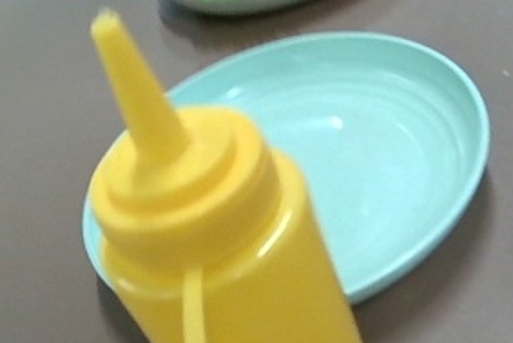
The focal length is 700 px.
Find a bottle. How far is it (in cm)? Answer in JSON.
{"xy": [245, 322], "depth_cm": 14.3}
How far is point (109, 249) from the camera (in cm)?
14.1
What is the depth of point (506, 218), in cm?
30.5
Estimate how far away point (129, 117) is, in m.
0.131
